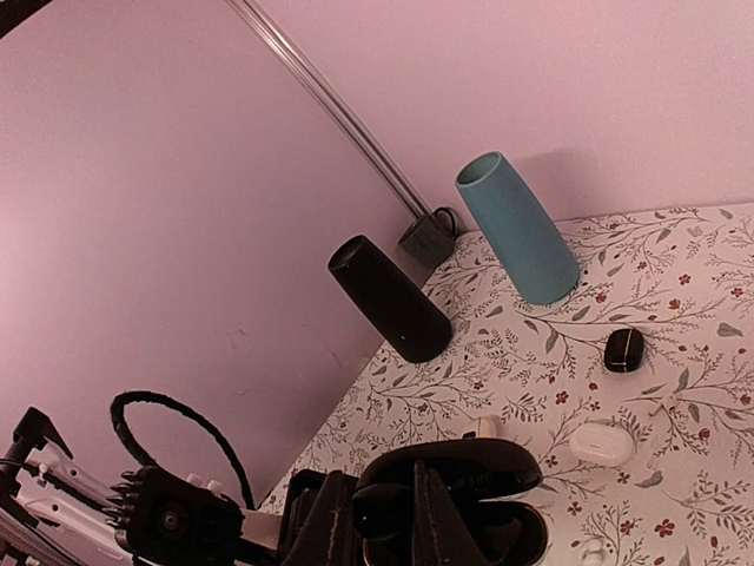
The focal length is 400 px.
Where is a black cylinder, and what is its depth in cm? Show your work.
Position in the image: (409, 321)
Edge pixels: (339, 248), (439, 353)
Size in the image = sqrt((439 - 339)^2 + (353 - 248)^2) = 145 px
Actual size: about 22.3 cm
Distance from the camera = focal length * actual size / size in the image = 400 * 22.3 / 145 = 61.5 cm
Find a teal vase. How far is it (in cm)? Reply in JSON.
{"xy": [537, 260], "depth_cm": 49.1}
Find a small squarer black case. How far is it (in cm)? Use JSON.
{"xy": [624, 350], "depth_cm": 37.0}
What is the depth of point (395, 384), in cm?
63.5
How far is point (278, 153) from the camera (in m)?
0.714
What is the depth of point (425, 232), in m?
0.815
